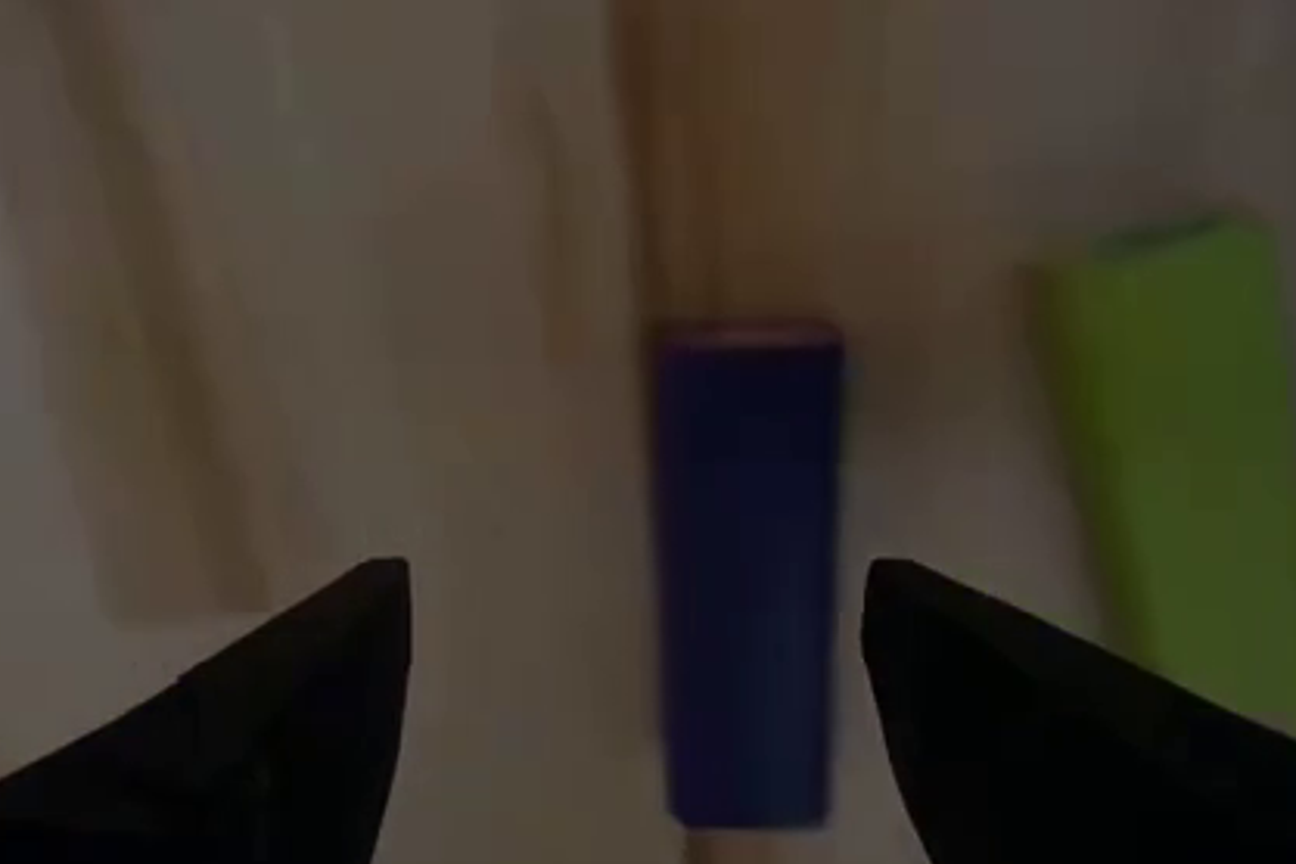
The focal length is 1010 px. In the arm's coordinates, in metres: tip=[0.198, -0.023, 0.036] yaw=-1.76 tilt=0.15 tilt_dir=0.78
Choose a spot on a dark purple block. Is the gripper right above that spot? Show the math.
Dark purple block: pixel (744, 567)
Where the gripper would land: (651, 500)
Error right in the picture ≈ 0.014 m
Error up in the picture ≈ -0.009 m
Picture right, in the arm's axes = (cos(yaw), sin(yaw)) = (cos(-1.76), sin(-1.76)) = (-0.188, -0.982)
Picture up, in the arm's axes = (-sin(yaw), cos(yaw)) = (0.982, -0.188)
Move = error right · picture right + error up · picture up = 0.014 · (-0.188, -0.982) + (-0.009) · (0.982, -0.188) = (-0.011, -0.012) m
New position = tip + move = (0.198, -0.023) + (-0.011, -0.012) = (0.187, -0.035) m
Distance to move = √((-0.011)² + (-0.012)²) = 0.016 m
Lined up (within 0.02 m)? 0.016 < 0.02, so yes
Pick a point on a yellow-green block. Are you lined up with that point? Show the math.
Yellow-green block: pixel (1188, 473)
Where the gripper would land: (651, 500)
Error right in the picture ≈ 0.069 m
Error up in the picture ≈ 0.008 m
Picture right, in the arm's axes = (cos(yaw), sin(yaw)) = (cos(-1.76), sin(-1.76)) = (-0.188, -0.982)
Picture up, in the arm's axes = (-sin(yaw), cos(yaw)) = (0.982, -0.188)
Move = error right · picture right + error up · picture up = 0.069 · (-0.188, -0.982) + 0.008 · (0.982, -0.188) = (-0.005, -0.069) m
New position = tip + move = (0.198, -0.023) + (-0.005, -0.069) = (0.193, -0.092) m
Distance to move = √((-0.005)² + (-0.069)²) = 0.069 m
Lined up (within 0.02 m)? 0.069 ≥ 0.02, so no
